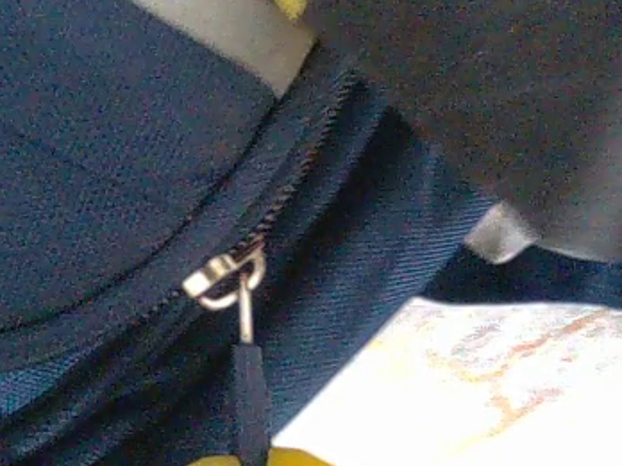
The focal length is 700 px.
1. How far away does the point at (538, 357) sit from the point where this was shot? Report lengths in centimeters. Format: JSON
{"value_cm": 19.5}
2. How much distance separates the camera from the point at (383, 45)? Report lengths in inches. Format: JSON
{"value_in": 2.6}
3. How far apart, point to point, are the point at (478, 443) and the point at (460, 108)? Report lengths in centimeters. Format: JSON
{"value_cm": 14.6}
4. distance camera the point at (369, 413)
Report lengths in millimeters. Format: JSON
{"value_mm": 176}
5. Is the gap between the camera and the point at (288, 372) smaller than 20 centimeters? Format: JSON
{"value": true}
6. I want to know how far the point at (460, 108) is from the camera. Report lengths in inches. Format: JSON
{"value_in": 2.5}
